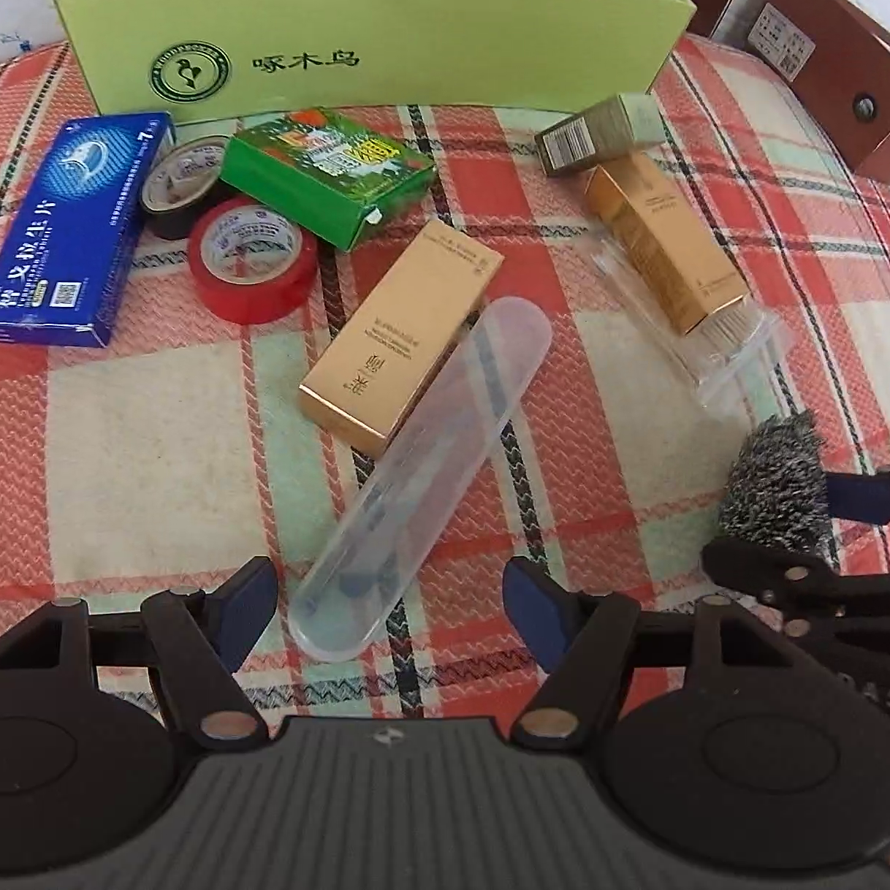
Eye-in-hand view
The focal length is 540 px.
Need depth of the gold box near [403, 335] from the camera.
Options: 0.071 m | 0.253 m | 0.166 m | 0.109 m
0.166 m
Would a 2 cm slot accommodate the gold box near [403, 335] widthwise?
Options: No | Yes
No
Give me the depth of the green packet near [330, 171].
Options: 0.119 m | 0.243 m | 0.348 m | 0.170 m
0.170 m
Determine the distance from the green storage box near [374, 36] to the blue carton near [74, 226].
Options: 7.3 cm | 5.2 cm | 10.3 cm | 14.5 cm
14.5 cm
